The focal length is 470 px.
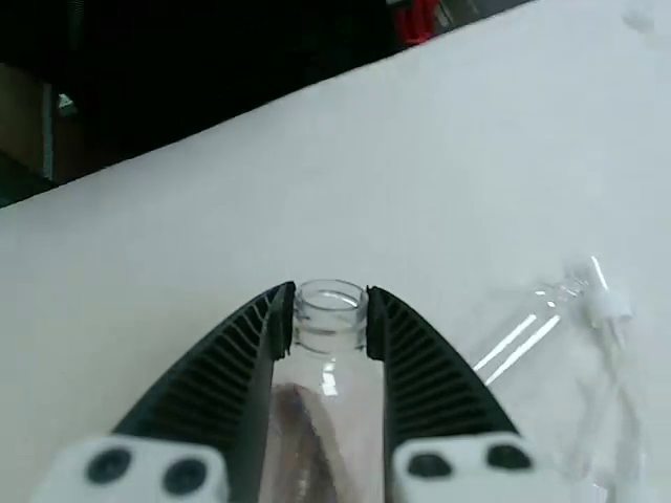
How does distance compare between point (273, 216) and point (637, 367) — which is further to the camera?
point (273, 216)

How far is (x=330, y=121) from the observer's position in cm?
41.9

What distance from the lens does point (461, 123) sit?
0.381 meters

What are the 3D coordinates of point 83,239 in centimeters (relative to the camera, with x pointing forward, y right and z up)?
(43.9, -24.1, 1.2)

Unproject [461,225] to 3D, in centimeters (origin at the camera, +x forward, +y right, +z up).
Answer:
(34.9, 8.7, 1.9)

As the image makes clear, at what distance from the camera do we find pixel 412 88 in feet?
1.343

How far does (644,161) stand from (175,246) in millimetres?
369

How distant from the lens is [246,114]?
1.474ft

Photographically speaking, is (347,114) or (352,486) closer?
(352,486)

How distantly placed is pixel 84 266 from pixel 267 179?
0.184 m

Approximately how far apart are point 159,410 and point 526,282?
11.13 inches

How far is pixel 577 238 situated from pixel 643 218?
0.045 metres

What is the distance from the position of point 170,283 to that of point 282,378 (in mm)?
132

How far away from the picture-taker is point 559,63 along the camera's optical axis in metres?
0.378

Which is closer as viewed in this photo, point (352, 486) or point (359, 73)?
point (352, 486)

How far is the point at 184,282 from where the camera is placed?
0.392 meters

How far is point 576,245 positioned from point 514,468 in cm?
28.3

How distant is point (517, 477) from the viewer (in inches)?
2.82

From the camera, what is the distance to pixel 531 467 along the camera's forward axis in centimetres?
7.4

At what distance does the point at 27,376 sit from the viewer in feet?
1.298

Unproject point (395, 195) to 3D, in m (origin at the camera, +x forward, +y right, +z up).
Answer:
(0.373, 0.041, 0.045)
